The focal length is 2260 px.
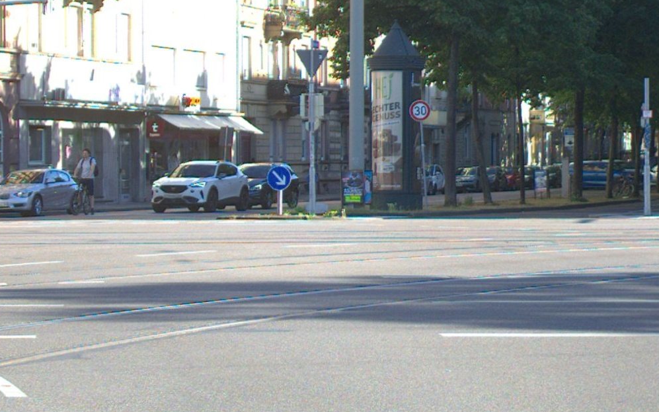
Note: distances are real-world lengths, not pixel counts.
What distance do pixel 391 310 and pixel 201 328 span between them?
7.37 feet

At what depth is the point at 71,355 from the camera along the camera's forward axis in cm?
1506

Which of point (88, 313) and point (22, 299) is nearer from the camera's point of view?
point (88, 313)

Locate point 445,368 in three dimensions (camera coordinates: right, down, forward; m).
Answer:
(0.75, 1.04, 14.68)

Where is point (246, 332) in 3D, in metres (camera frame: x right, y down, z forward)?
(-0.62, 0.94, 16.97)

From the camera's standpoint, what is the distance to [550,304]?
2009 cm

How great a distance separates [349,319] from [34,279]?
20.2 feet

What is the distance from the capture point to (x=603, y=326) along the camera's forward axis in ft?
59.3

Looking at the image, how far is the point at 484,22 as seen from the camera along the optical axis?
68.6m

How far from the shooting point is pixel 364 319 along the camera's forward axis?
18355 mm

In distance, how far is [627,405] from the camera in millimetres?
12834

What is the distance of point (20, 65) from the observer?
75115mm

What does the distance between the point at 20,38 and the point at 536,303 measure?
57.5 metres

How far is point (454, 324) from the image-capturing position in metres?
18.0

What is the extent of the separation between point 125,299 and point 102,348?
478 centimetres

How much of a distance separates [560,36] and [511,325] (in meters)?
53.3

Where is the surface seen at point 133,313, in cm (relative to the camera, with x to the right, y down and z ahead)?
(-164, 90, 1902)

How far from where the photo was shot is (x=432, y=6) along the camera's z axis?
7075cm

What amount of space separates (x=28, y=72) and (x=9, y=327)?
58612 millimetres
